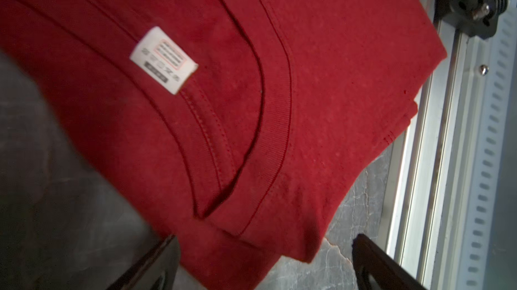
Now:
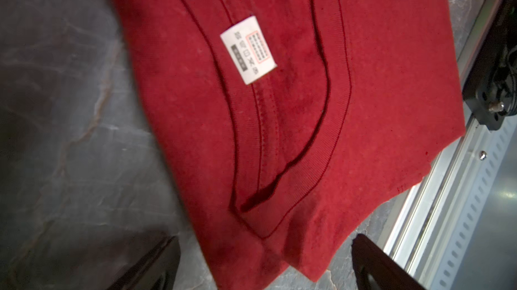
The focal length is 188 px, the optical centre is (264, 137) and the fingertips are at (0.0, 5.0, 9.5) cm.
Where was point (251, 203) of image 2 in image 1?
[213, 206]
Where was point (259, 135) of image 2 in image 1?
[204, 138]
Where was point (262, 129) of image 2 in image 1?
[204, 131]
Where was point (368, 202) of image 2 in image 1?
[351, 165]
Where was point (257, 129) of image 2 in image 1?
[200, 133]
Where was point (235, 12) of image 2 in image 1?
[136, 29]
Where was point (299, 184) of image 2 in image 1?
[262, 171]
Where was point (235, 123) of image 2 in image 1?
[175, 135]
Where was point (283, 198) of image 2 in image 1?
[250, 190]
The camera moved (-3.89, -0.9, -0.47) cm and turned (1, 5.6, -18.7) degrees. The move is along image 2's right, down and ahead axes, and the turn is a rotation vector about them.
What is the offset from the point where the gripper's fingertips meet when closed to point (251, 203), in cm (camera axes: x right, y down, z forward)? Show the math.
Same point in image 1: (213, 206)
Lens distortion: small
With the camera's turn undone = (213, 206) rotated by (-1, -5.6, 18.7) degrees = (171, 188)
Shift in x = 171 - 251 = -80 px
Pixels from centre = 171 - 264 = -93 px
Depth = (focal length * move right - pixels from centre * move ahead) / shift = (188 * (-3.89) - (-93) * (-0.47)) / (-80) = (-731.32 - 43.71) / (-80) = -775.03 / (-80) = 9.7 cm
Right of the camera: about -0.7 cm
Down from the camera: about 3.2 cm
Offset = (right, down, depth) - fingertips = (-0.7, 3.2, 9.7) - (0.0, 5.0, 9.5) = (-0.7, -1.8, 0.2) cm
Would the fingertips close on that exact spot? maybe
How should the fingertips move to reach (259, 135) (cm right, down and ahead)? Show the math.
Same point in image 1: (204, 138)
Lens distortion: small
With the camera's turn undone = (204, 138) rotated by (-1, -5.6, 18.7) degrees = (186, 118)
Shift in x = 186 - 259 = -73 px
Pixels from centre = 186 - 264 = -78 px
Depth = (focal length * move right - pixels from centre * move ahead) / shift = (188 * (-3.89) - (-78) * (-0.47)) / (-73) = (-731.32 - 36.66) / (-73) = -767.98 / (-73) = 10.5 cm
Right of the camera = (x - centre x) * depth / focal length = (259 - 264) * 10.5 / 188 = -0.3 cm
Down from the camera = (y - centre y) * depth / focal length = (135 - 137) * 10.5 / 188 = -0.1 cm
Offset = (right, down, depth) - fingertips = (-0.3, -0.1, 10.5) - (0.0, 5.0, 9.5) = (-0.3, -5.1, 1.0) cm
Would the fingertips close on that exact spot? no
